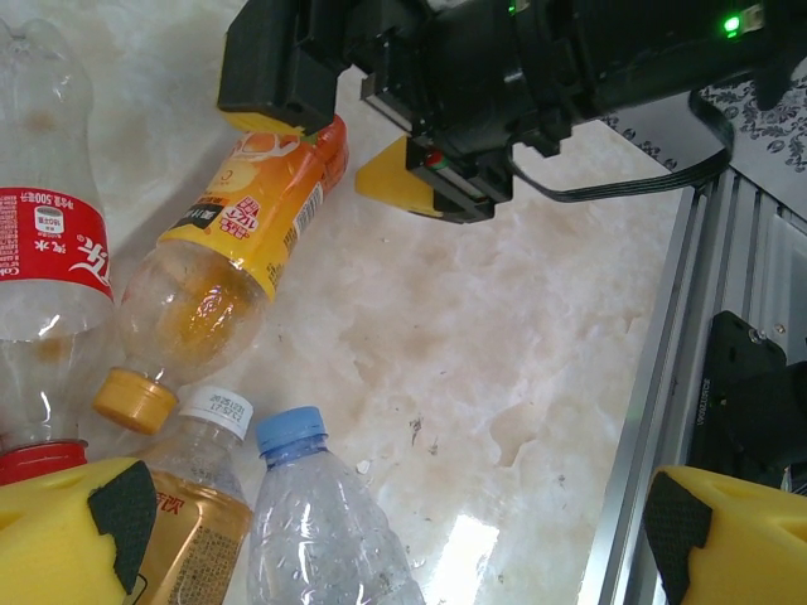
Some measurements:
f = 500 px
(1) Please find the distance between the blue-capped bottle at (322, 517) and the gripper's fingertips. Report lengths in centimeters. No need to be exact. Digits only.
Solution: 14
(2) How far is the orange-labelled plastic bottle at (246, 241) from where the fingertips are in centimeters? No need to be exact. Digits only.
Solution: 17
(3) What's the range from the camera to the aluminium rail at (656, 380) in centimeters? No need to be exact. Digits only.
Solution: 37
(4) what's the side-to-side gap from the fingers to the red-labelled cola bottle at (51, 265)
Report lengths in centimeters. No need to be exact.
Solution: 14 left
